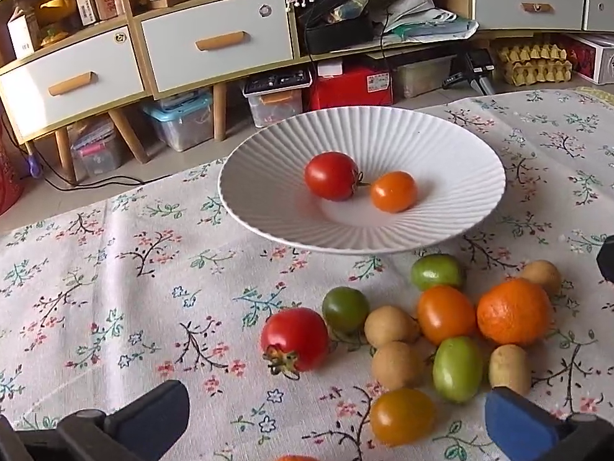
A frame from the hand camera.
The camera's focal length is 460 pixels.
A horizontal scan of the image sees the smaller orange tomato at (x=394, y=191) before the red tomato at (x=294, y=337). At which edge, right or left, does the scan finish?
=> left
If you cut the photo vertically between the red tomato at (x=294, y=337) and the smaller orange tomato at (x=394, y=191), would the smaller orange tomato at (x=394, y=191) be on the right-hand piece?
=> yes
